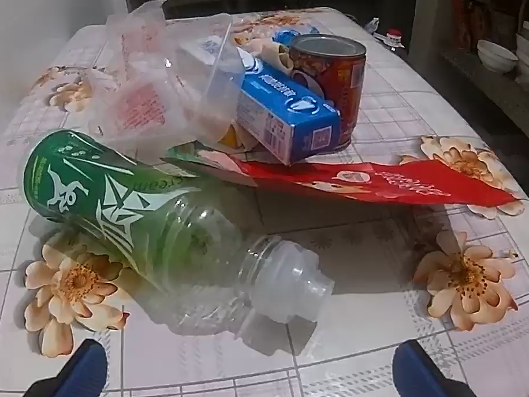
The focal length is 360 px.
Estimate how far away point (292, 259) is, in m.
0.164
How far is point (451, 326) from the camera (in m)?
0.192
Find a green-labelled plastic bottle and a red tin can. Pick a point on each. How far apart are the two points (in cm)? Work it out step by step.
Green-labelled plastic bottle: at (157, 220), depth ~ 17.1 cm
Red tin can: at (327, 60), depth ~ 23.8 cm
Offset across the image ~ 16.6 cm
Depth offset = 23.8 - 17.1 = 6.7 cm
Straight-line distance = sqrt(offset across the image**2 + depth offset**2) = sqrt(16.6**2 + 6.7**2) = 17.9 cm
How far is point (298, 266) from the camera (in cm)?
16.4
